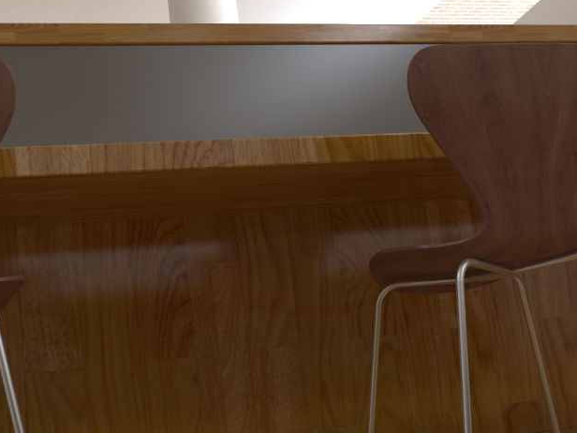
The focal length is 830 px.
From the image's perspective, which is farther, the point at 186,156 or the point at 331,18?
the point at 331,18

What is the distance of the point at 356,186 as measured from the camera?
5.50 ft

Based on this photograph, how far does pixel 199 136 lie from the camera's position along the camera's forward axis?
1.89 m

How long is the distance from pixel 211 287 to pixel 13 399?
31.2 inches

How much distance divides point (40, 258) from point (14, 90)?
67cm

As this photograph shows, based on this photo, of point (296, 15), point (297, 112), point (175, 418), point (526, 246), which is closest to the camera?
point (526, 246)

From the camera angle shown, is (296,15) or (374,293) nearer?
(374,293)

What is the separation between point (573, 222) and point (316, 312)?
2.20 feet

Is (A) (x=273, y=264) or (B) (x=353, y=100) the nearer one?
(A) (x=273, y=264)

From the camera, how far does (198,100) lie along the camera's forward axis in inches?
75.1

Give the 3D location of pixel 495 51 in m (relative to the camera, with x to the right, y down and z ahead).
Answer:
(0.32, -0.26, 1.31)

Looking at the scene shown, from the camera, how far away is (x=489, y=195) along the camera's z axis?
4.28ft

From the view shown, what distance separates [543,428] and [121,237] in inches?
42.3

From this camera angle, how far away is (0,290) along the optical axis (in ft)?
3.65

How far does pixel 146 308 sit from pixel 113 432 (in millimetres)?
259

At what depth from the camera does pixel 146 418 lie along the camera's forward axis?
1.70 m

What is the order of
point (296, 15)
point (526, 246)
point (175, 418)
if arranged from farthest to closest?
point (296, 15)
point (175, 418)
point (526, 246)

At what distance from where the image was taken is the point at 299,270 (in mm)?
1860

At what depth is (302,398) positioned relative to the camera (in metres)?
1.81

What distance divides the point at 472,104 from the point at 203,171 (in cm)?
44

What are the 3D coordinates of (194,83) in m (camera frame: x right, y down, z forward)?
(-0.22, -0.31, 1.91)

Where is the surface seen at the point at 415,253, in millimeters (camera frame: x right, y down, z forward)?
(201, 59, 1338)

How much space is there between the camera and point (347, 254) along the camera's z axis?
1.90 m
